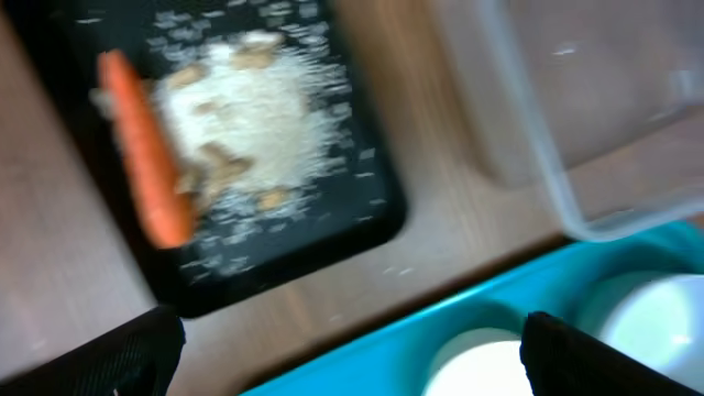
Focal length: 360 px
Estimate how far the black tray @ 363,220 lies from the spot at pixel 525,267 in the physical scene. 12.7cm
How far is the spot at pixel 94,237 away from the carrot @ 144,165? 8.6cm
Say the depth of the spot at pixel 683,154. 27.0cm
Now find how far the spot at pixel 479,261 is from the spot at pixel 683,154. 17.5cm
